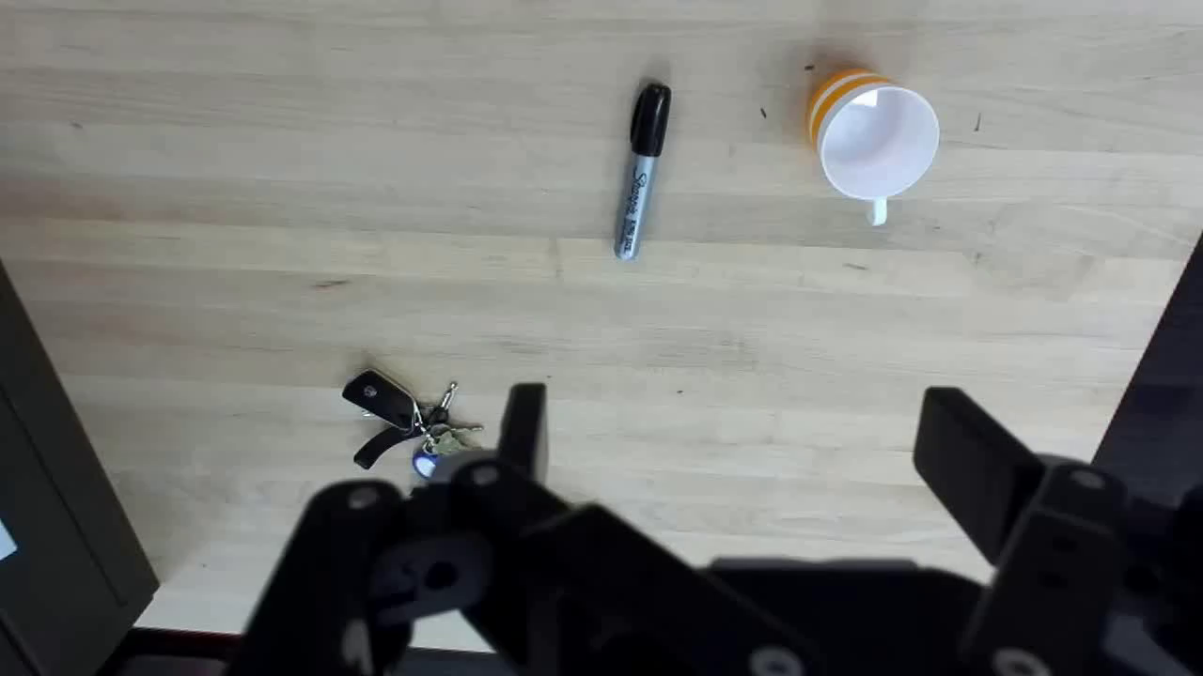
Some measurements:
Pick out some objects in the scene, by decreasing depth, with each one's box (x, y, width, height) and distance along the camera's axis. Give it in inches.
bunch of keys: [342, 369, 141, 111], 26.3 in
orange striped mug: [806, 69, 134, 156], 20.1 in
black and gray marker: [615, 83, 56, 177], 20.0 in

